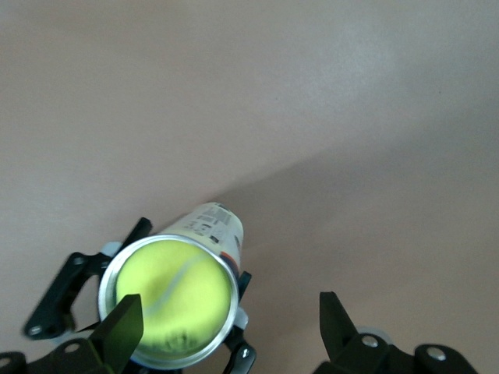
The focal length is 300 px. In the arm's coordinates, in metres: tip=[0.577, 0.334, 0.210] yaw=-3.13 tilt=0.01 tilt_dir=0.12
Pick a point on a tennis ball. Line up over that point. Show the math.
Tennis ball: pixel (182, 284)
Where the gripper would land: (232, 289)
Error right in the image ≈ -0.028 m
Error up in the image ≈ 0.002 m
Image right, in the arm's axes = (cos(yaw), sin(yaw)) = (cos(-3.13), sin(-3.13)) = (-1.000, -0.012)
Image up, in the arm's axes = (-sin(yaw), cos(yaw)) = (0.012, -1.000)
Move = error right * image right + error up * image up = -0.028 * (-1.000, -0.012) + 0.002 * (0.012, -1.000) = (0.028, -0.002) m
Goal = tip + move = (0.577, 0.334) + (0.028, -0.002) = (0.605, 0.332) m
Length of the move = sqrt(0.028^2 + (-0.002)^2) = 0.028 m
Lined up to begin with (within 0.02 m)? 0.028 >= 0.02, so no
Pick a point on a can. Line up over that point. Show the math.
Can: pixel (199, 225)
Where the gripper would land: (232, 289)
Error right in the image ≈ -0.024 m
Error up in the image ≈ 0.029 m
Image right, in the arm's axes = (cos(yaw), sin(yaw)) = (cos(-3.13), sin(-3.13)) = (-1.000, -0.012)
Image up, in the arm's axes = (-sin(yaw), cos(yaw)) = (0.012, -1.000)
Move = error right * image right + error up * image up = -0.024 * (-1.000, -0.012) + 0.029 * (0.012, -1.000) = (0.024, -0.029) m
Goal = tip + move = (0.577, 0.334) + (0.024, -0.029) = (0.601, 0.305) m
Length of the move = sqrt(0.024^2 + (-0.029)^2) = 0.038 m
Lined up to begin with (within 0.02 m)? 0.038 >= 0.02, so no
